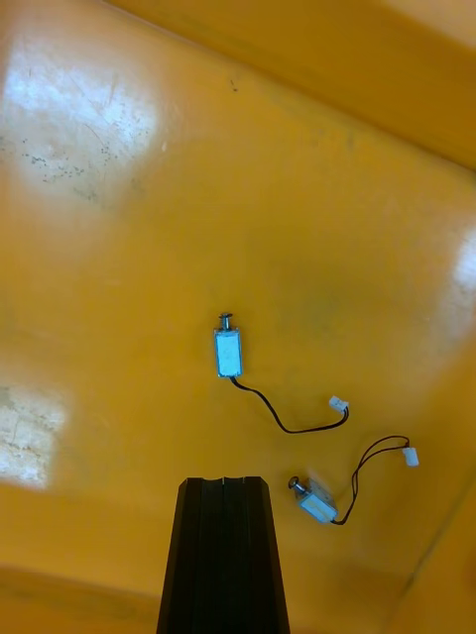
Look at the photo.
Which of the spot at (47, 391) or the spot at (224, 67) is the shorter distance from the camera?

spot at (224, 67)

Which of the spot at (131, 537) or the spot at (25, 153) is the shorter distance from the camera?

spot at (25, 153)

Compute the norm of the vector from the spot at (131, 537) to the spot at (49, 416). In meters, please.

0.081

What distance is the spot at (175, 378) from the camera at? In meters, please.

0.183

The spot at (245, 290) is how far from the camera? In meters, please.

0.175

